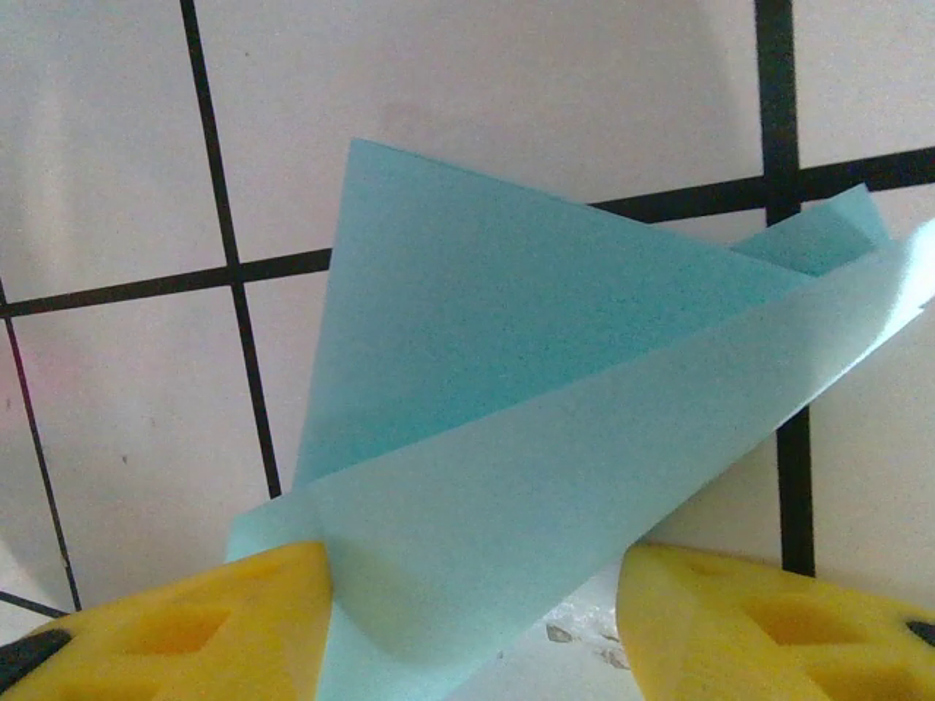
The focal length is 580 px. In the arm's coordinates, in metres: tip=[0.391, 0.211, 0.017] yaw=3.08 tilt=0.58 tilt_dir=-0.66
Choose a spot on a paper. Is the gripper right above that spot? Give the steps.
Paper: at (544, 365)
Where the gripper would land: (479, 569)
Gap right in the image ~ 0.011 m
Gap up in the image ~ 0.034 m
Image right, in the arm's axes = (cos(yaw), sin(yaw)) = (cos(3.08), sin(3.08)) = (-0.998, 0.062)
Image up, in the arm's axes = (-sin(yaw), cos(yaw)) = (-0.062, -0.998)
Move = gap right * image right + gap up * image up = 0.011 * (-0.998, 0.062) + 0.034 * (-0.062, -0.998) = (-0.013, -0.033) m
New position = tip + move = (0.391, 0.211) + (-0.013, -0.033) = (0.378, 0.178) m
Length of the move = sqrt((-0.013)**2 + (-0.033)**2) = 0.035 m
Lined up (within 0.02 m)? 0.035 >= 0.02, so no
